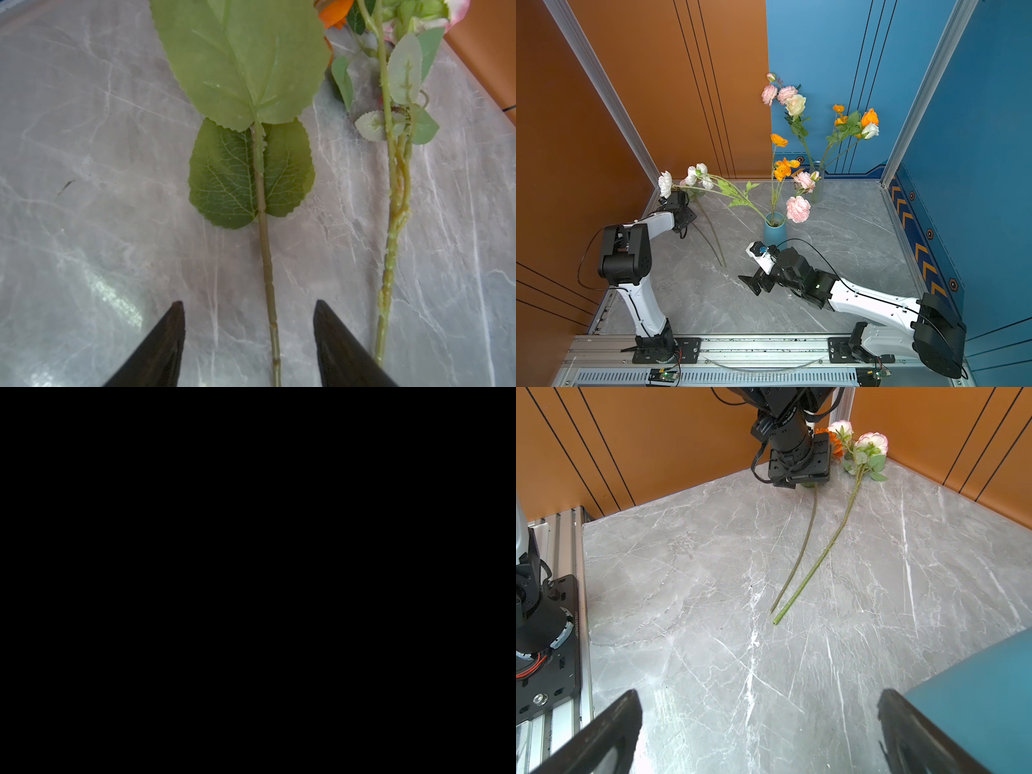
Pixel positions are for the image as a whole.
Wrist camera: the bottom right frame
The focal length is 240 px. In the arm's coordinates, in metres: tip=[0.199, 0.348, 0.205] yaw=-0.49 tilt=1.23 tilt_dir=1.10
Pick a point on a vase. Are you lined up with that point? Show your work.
Vase: at (1019, 691)
Where the gripper would land if it went straight down: (767, 765)
Offset right in the picture ≈ 0.133 m
Offset up in the picture ≈ 0.011 m
Picture right, in the arm's axes = (cos(yaw), sin(yaw)) = (cos(-0.49), sin(-0.49)) = (0.882, -0.471)
Picture up, in the arm's axes = (-sin(yaw), cos(yaw)) = (0.471, 0.882)
Move = offset right · picture right + offset up · picture up = 0.133 · (0.882, -0.471) + 0.011 · (0.471, 0.882) = (0.122, -0.053) m
Goal = tip + move = (0.199, 0.348) + (0.122, -0.053) = (0.321, 0.295) m
Distance to move = √(0.122² + (-0.053)²) = 0.133 m
Lined up (within 0.02 m)? 0.133 ≥ 0.02, so no
